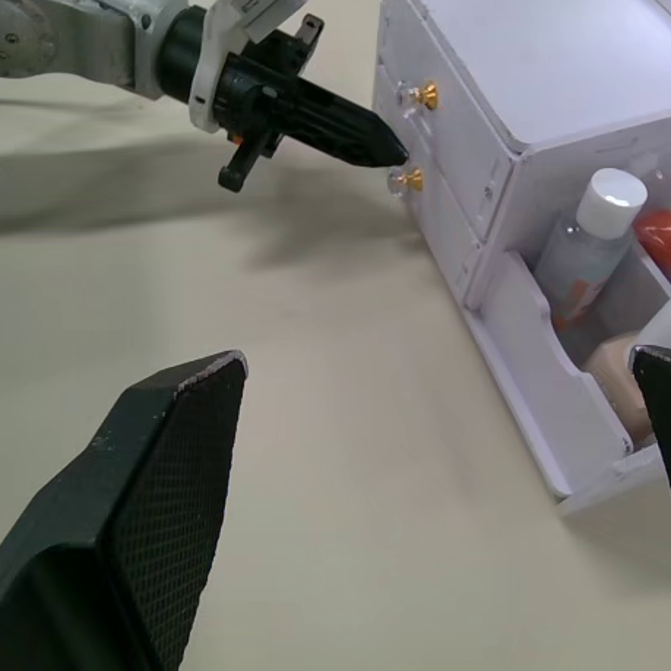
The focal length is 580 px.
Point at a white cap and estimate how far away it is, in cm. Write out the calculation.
Location: (614, 199)
Edges: (595, 236), (627, 173)
Apparent size = sqrt((627 - 595)^2 + (236 - 173)^2) = 71 px
Real size ≈ 2.8 cm
Depth = focal length * real size / apparent size = 580 * 2.8 / 71 = 22.9 cm
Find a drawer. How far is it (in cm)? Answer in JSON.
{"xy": [471, 155], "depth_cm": 27.0}
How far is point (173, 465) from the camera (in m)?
0.070
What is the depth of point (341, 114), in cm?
30.7
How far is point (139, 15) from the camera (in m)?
0.290
